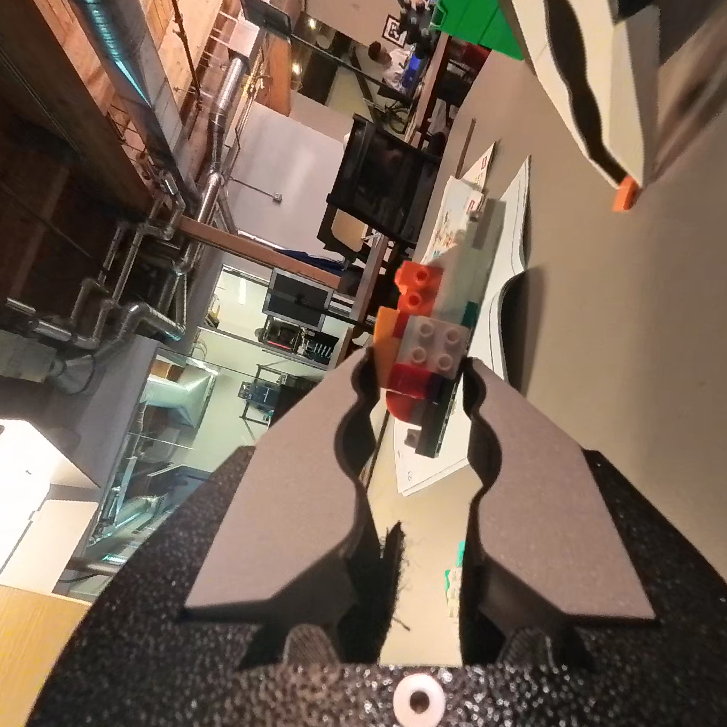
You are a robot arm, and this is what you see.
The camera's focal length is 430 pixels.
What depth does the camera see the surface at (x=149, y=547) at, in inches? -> Its depth is about 2.9 inches.
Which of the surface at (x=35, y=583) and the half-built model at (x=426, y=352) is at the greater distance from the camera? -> The farther one is the surface at (x=35, y=583).
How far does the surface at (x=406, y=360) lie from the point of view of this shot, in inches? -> Estimated at 5.0 inches.
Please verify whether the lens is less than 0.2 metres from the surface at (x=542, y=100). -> Nope
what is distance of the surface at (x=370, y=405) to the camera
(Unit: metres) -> The surface at (x=370, y=405) sits about 0.129 metres away.
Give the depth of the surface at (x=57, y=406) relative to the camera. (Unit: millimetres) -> Its depth is about 4760 millimetres.
